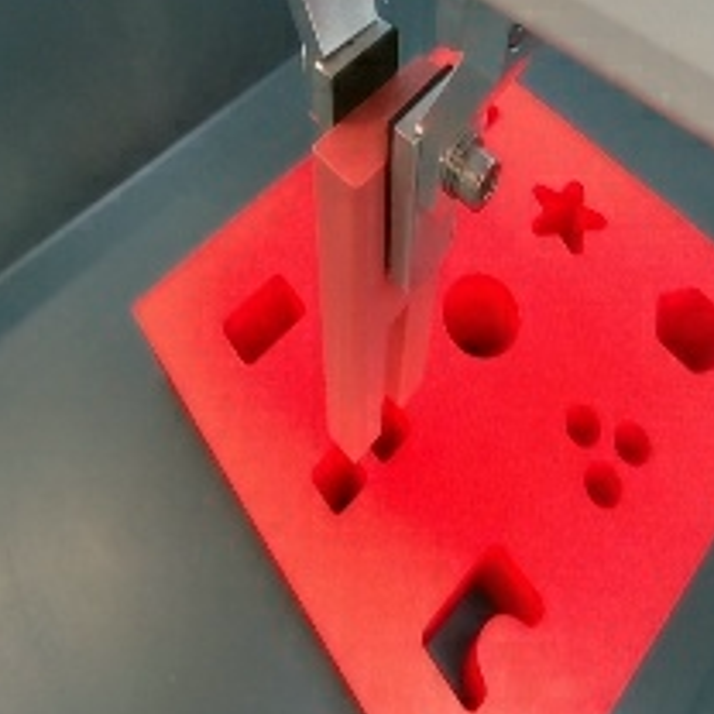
1. distance from camera to the spot at (x=496, y=561) in centimetres? Tell me briefly.
I'd estimate 21.6 cm.
2. Under 70 cm from the camera, the spot at (x=77, y=180)?
yep
3. Which is the closer of the two, the spot at (x=636, y=279) or the spot at (x=320, y=581)? Tell me briefly.
That would be the spot at (x=320, y=581).
4. I'd like to know the distance between the spot at (x=636, y=279) and the spot at (x=496, y=561). Answer in centimetres. Tell me briefly.
Around 12.2 cm.
5. So how far is the spot at (x=406, y=571) from the spot at (x=272, y=235) in centimetres? Tell me briefly.
The distance is about 14.0 cm.
6. Is the spot at (x=406, y=571) nearer to the camera than the spot at (x=523, y=176), or the other way round? Tell me briefly.
The spot at (x=406, y=571) is closer.
